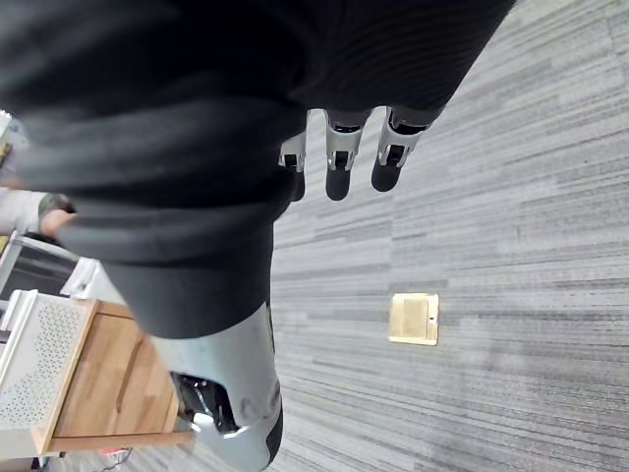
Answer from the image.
larger camera distance point [266, 315] or point [404, 306] - point [404, 306]
sensor-to-point [573, 416] distance - 46.2 cm
camera proximity point [480, 135] vs point [548, 150] - point [548, 150]
direct distance point [480, 135]–point [542, 366] - 51.9 cm
real distance point [573, 416] to point [563, 312] - 16.6 cm
point [542, 366] z-depth - 50.9 cm
depth of point [563, 312] - 51.3 cm
